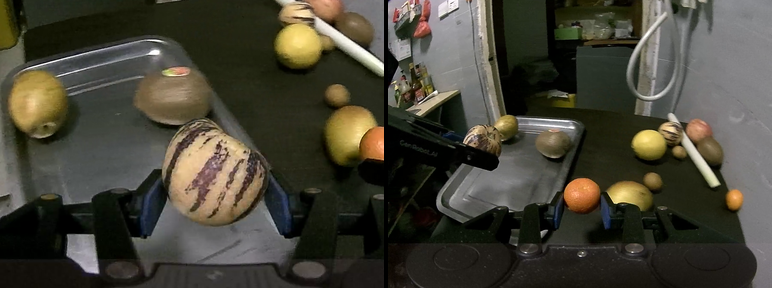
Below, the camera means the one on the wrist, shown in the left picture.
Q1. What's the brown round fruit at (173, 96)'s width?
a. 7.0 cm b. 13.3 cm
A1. a

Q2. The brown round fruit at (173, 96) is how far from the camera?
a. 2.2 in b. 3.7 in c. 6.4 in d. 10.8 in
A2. d

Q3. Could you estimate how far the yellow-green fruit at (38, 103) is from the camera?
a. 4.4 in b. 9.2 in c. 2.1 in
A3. b

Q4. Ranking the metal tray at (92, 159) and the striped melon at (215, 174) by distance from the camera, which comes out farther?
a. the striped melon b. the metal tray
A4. b

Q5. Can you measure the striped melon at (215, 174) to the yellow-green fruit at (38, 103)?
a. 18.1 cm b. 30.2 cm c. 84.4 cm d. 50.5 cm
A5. a

